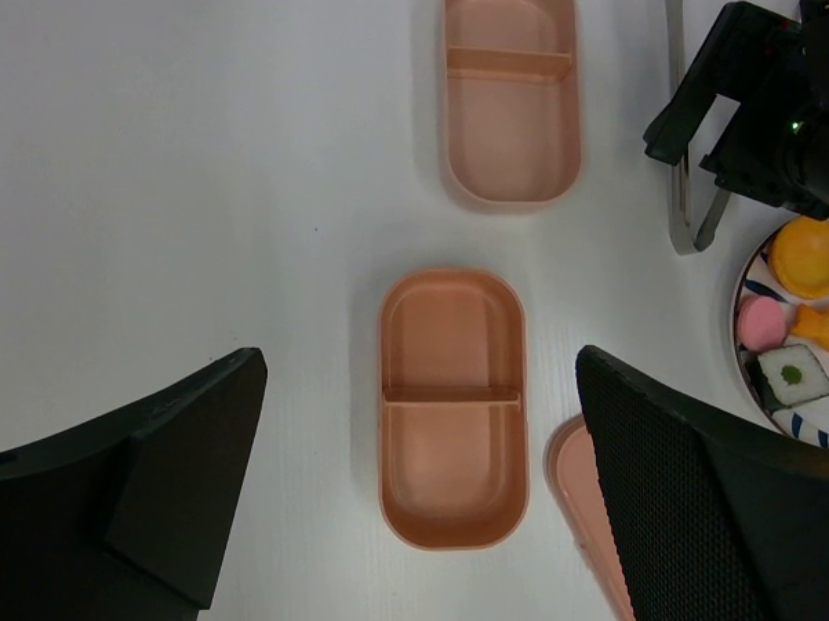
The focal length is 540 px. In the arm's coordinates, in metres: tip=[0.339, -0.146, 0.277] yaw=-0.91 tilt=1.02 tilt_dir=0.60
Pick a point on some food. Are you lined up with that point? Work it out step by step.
Food: at (762, 330)
Where the gripper would land if it went straight down: (387, 366)
Error right in the image ~ 0.285 m
Error up in the image ~ 0.026 m
Image right, in the arm's axes = (cos(yaw), sin(yaw)) = (cos(-0.91), sin(-0.91)) = (0.614, -0.790)
Image up, in the arm's axes = (-sin(yaw), cos(yaw)) = (0.790, 0.614)
Move = error right * image right + error up * image up = 0.285 * (0.614, -0.790) + 0.026 * (0.790, 0.614) = (0.196, -0.209) m
Target = tip + move = (0.339, -0.146) + (0.196, -0.209) = (0.535, -0.355) m
Length of the move = sqrt(0.196**2 + (-0.209)**2) = 0.287 m
Lined up (within 0.02 m)? 0.287 >= 0.02, so no
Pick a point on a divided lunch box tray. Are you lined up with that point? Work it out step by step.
Divided lunch box tray: at (453, 451)
Where the gripper would land if it went straight down: (387, 366)
Error right in the image ~ 0.049 m
Error up in the image ~ -0.062 m
Image right, in the arm's axes = (cos(yaw), sin(yaw)) = (cos(-0.91), sin(-0.91)) = (0.614, -0.790)
Image up, in the arm's axes = (-sin(yaw), cos(yaw)) = (0.790, 0.614)
Move = error right * image right + error up * image up = 0.049 * (0.614, -0.790) + (-0.062) * (0.790, 0.614) = (-0.019, -0.077) m
Target = tip + move = (0.339, -0.146) + (-0.019, -0.077) = (0.320, -0.223) m
Length of the move = sqrt((-0.019)**2 + (-0.077)**2) = 0.079 m
Lined up (within 0.02 m)? 0.079 >= 0.02, so no
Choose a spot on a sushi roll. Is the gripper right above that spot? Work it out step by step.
Sushi roll: at (789, 378)
Where the gripper would land if it went straight down: (387, 366)
Error right in the image ~ 0.291 m
Error up in the image ~ -0.010 m
Image right, in the arm's axes = (cos(yaw), sin(yaw)) = (cos(-0.91), sin(-0.91)) = (0.614, -0.790)
Image up, in the arm's axes = (-sin(yaw), cos(yaw)) = (0.790, 0.614)
Move = error right * image right + error up * image up = 0.291 * (0.614, -0.790) + (-0.010) * (0.790, 0.614) = (0.171, -0.236) m
Target = tip + move = (0.339, -0.146) + (0.171, -0.236) = (0.510, -0.382) m
Length of the move = sqrt(0.171**2 + (-0.236)**2) = 0.291 m
Lined up (within 0.02 m)? 0.291 >= 0.02, so no
